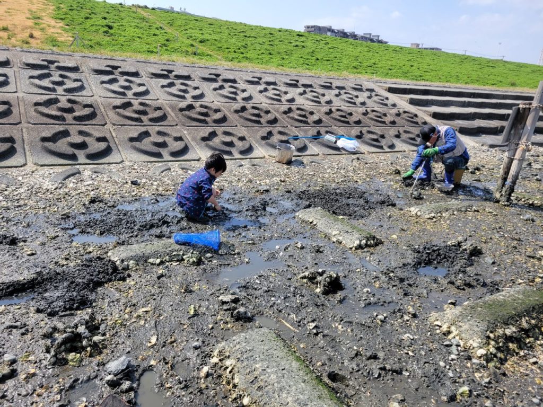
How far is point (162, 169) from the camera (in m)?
6.820
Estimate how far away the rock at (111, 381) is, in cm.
254.9
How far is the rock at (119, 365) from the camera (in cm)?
265.8
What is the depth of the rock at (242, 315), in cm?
334.6
